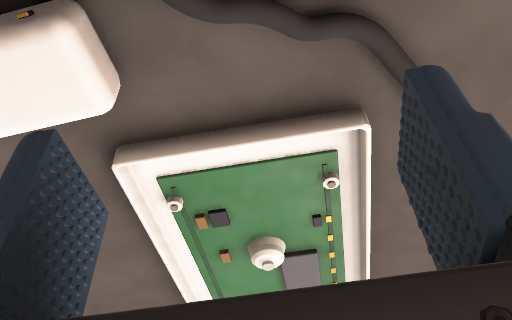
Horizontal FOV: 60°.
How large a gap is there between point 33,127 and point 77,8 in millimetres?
71

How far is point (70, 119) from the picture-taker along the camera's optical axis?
0.24 m

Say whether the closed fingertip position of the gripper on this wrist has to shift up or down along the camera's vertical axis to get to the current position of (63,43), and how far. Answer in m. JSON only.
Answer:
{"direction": "up", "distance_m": 0.053}

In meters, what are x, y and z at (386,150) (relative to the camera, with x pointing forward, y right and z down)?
(0.316, 0.093, -0.007)

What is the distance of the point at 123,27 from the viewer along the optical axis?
0.800 feet

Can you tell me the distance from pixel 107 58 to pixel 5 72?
0.05m

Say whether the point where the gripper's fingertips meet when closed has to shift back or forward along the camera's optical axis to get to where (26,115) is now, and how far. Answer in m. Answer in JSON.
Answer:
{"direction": "forward", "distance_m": 0.107}

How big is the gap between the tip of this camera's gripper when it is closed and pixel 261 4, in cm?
12.3

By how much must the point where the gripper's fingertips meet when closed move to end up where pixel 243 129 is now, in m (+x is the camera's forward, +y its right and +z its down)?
(0.158, -0.003, -0.017)

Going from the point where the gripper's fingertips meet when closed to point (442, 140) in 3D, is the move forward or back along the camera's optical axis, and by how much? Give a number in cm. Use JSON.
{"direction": "back", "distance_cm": 3.7}

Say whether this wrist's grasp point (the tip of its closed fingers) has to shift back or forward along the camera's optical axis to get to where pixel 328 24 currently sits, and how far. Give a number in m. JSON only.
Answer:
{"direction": "forward", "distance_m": 0.103}

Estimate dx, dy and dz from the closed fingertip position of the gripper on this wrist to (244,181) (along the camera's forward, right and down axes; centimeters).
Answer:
(18.8, -0.3, 1.9)

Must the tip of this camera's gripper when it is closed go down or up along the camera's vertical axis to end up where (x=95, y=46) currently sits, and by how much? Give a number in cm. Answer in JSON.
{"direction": "up", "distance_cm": 5.7}

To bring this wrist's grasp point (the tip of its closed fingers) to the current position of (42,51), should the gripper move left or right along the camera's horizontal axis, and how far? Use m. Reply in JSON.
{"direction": "left", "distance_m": 0.098}

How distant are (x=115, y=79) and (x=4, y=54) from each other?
5.6cm

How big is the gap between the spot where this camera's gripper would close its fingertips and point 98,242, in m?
0.05

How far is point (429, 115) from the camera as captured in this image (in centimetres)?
10.0

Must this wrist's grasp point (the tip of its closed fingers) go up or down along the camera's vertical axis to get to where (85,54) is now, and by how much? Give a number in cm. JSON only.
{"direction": "up", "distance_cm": 5.0}

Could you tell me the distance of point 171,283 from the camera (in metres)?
0.42

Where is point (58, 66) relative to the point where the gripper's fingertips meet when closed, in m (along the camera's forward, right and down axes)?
(0.088, -0.093, -0.043)
